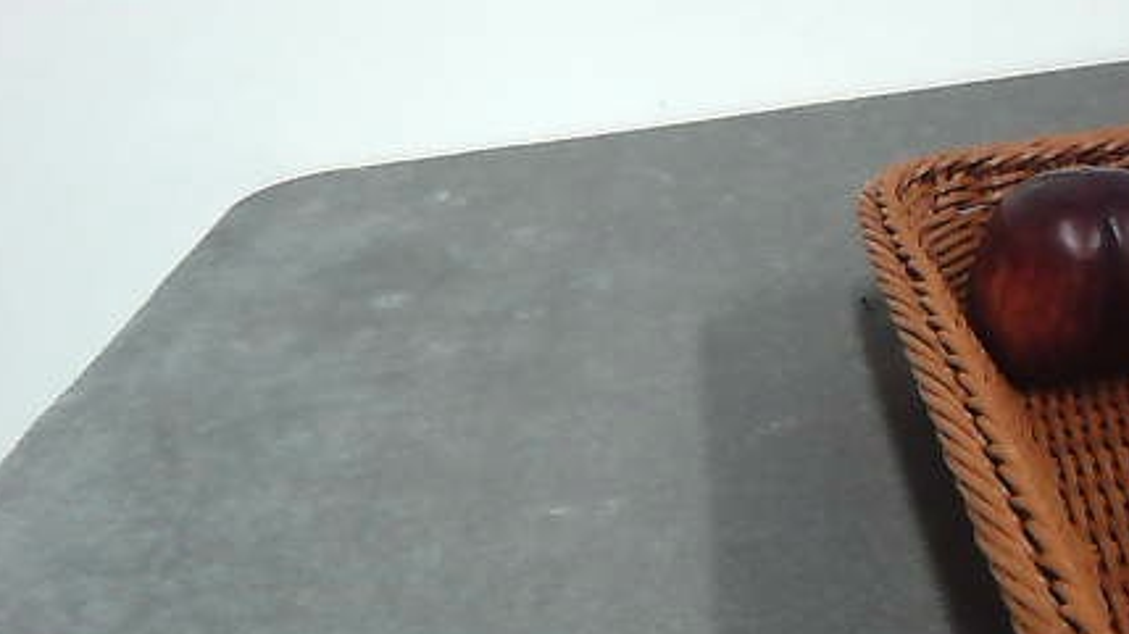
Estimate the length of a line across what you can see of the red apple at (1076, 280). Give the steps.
Actual size ≈ 6.1 cm
Edge pixels: (1076, 169), (1076, 377)
Size in pixels = 377 − 169 = 208 px
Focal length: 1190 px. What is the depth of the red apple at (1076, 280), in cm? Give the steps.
Depth = focal length × actual size ÷ size in pixels = 1190 × 6.1 ÷ 208 = 34.9 cm
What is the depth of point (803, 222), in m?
0.56
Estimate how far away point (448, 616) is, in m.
0.34
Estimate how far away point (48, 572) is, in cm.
39.7
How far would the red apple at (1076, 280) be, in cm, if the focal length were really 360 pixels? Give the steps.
Depth = focal length × actual size ÷ size in pixels = 360 × 6.1 ÷ 208 = 10.6 cm
